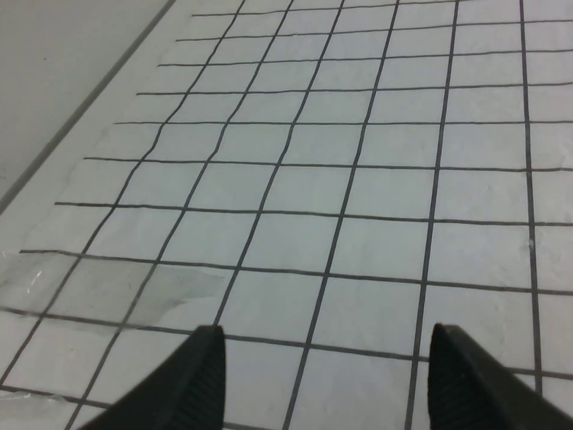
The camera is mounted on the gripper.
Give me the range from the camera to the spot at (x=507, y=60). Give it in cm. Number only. 37.3
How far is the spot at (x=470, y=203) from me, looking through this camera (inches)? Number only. 11.3
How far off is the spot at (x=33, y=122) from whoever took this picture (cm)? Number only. 44.6
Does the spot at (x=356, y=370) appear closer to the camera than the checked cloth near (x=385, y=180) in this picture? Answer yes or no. yes
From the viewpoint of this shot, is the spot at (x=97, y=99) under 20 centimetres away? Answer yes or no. no
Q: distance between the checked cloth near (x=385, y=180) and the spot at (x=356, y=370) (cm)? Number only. 12.3
